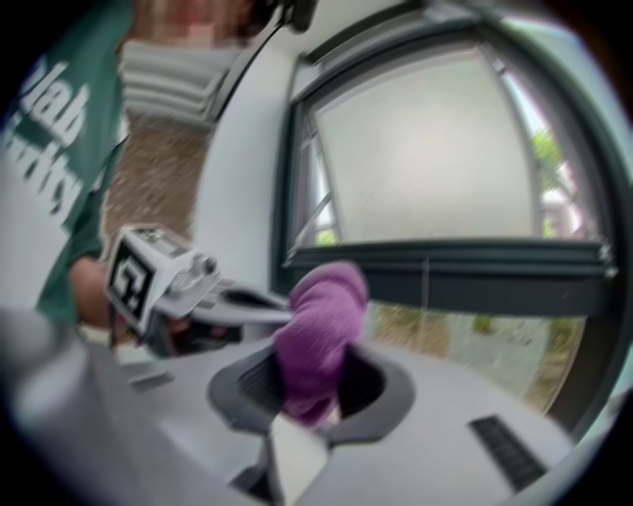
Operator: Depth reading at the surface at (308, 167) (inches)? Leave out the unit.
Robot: 23.5
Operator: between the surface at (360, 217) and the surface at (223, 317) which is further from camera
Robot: surface at (360, 217)
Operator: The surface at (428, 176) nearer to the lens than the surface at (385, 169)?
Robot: yes
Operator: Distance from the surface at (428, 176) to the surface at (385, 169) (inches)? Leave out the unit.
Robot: 6.2
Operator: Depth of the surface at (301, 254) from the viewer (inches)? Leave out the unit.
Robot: 18.3
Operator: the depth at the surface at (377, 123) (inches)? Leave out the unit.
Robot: 17.3
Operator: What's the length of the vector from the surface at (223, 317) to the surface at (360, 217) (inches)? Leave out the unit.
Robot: 23.3
